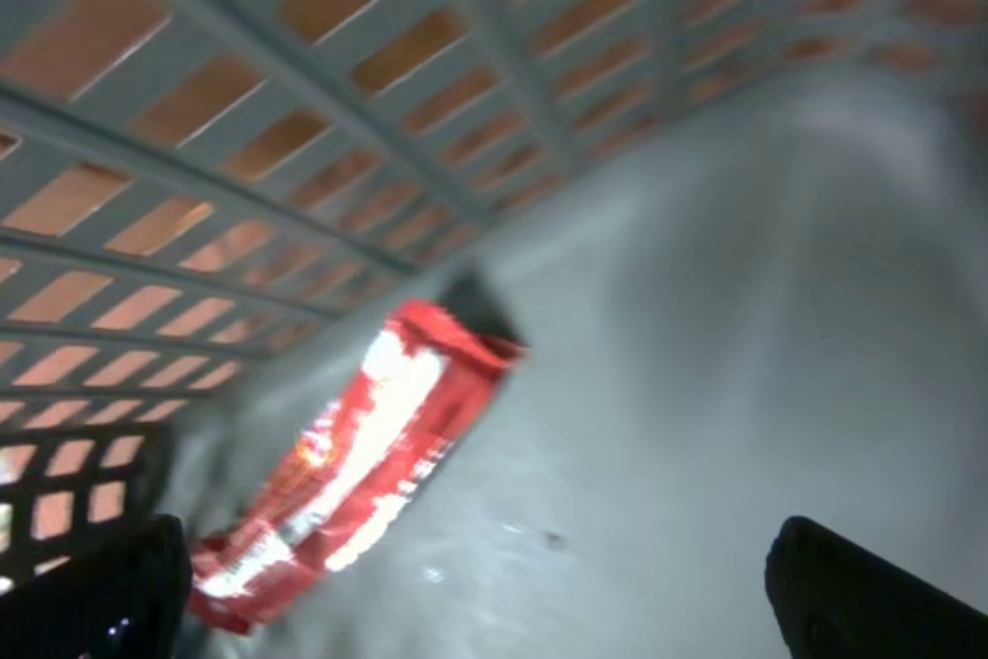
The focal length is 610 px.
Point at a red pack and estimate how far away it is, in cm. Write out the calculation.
Pixel: (343, 484)
Edge pixels: (302, 433), (397, 513)
Size in the image = √((397 - 302)² + (513 - 433)²) = 124 px
Physical size ≈ 4.8 cm
Depth = focal length × physical size / size in the image = 610 × 4.8 / 124 = 23.6 cm
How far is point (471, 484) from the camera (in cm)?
23.8
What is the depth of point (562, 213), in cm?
22.5
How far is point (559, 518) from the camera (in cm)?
22.6
